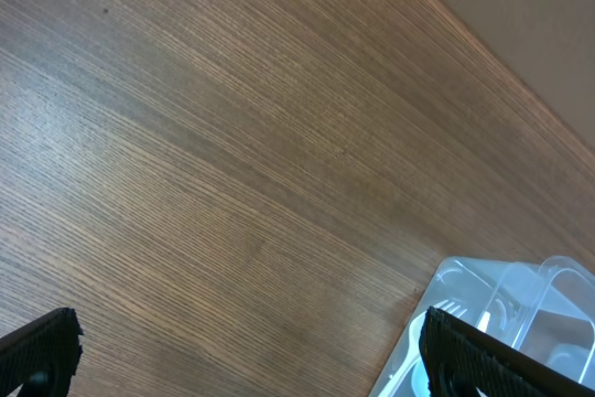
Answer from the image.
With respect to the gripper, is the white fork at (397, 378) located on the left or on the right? right
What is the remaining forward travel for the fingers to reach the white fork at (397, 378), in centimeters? 14.3
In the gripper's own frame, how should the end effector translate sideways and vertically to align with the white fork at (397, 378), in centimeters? right: 12.9; down: 20.9
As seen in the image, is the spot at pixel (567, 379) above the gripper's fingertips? no
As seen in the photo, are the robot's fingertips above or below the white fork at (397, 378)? above
